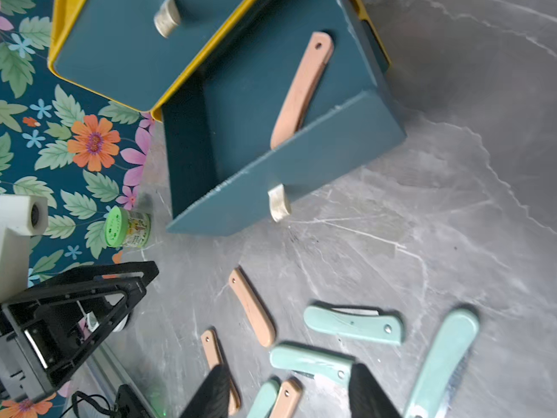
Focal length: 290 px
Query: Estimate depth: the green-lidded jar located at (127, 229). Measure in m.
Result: 0.498
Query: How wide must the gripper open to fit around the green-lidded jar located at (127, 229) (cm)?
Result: 8.1
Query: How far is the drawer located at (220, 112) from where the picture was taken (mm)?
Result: 308
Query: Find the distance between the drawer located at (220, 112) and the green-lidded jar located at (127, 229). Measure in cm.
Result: 30.4
